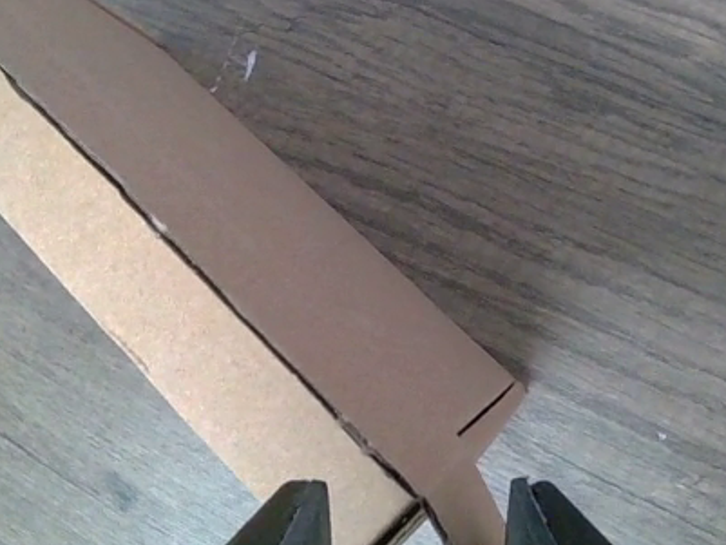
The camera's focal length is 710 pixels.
<question>Report the point-to-point distance between the spot at (198,504) and the spot at (335,13). Use centimeters. Answer in a sentence.</question>
<answer>It's about 19.4 centimetres.</answer>
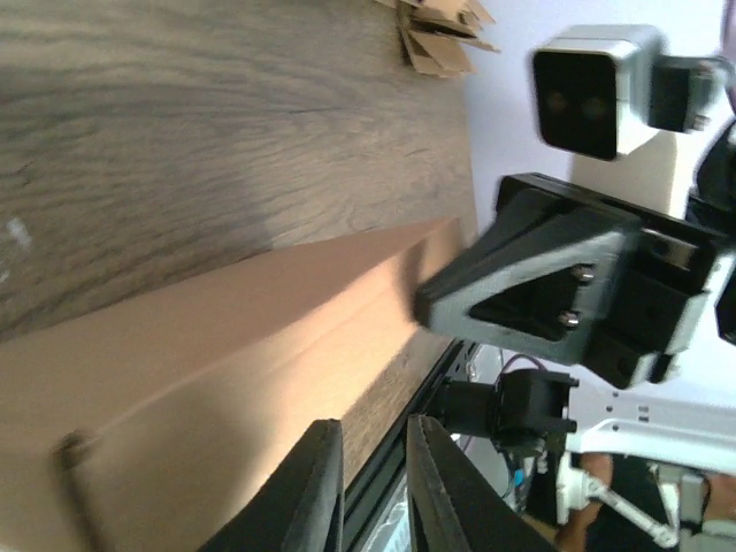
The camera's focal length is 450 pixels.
<question>Report the point-to-point distance between the spot at (512,392) and the spot at (360,346). Use centimeters. Answer in a sentence.</question>
<answer>It's about 38.5 centimetres.</answer>
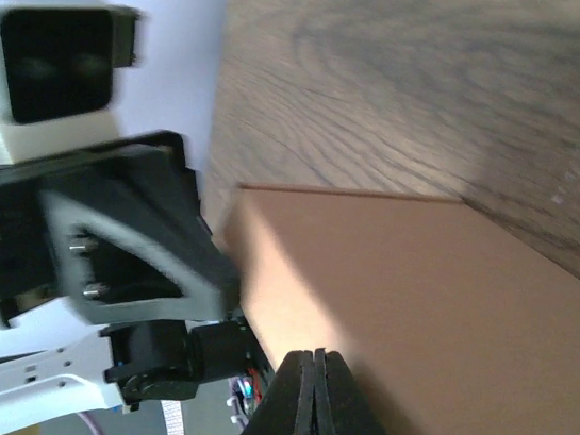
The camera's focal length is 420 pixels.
<question>Report the point-to-point distance between the spot at (20,370) and the spot at (290,322). Use centimeters. Answer in a sentence.</question>
<answer>It's about 36.6 centimetres.</answer>
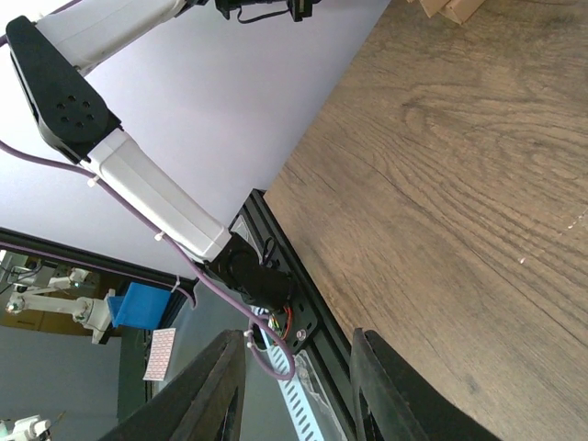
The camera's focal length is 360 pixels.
<question>Report the point-to-point distance between the spot at (167,96) and the spot at (390,219). Use centimeters. Answer in a sentence.</question>
<answer>It's about 46.0 centimetres.</answer>
